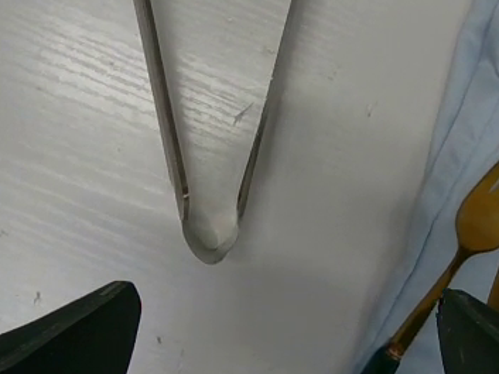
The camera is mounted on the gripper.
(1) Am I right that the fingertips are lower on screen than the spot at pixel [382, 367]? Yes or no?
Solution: No
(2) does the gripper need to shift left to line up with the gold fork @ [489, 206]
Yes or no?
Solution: No
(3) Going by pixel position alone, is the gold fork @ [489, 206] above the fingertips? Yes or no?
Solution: Yes
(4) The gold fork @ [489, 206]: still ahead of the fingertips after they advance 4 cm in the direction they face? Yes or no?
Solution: Yes
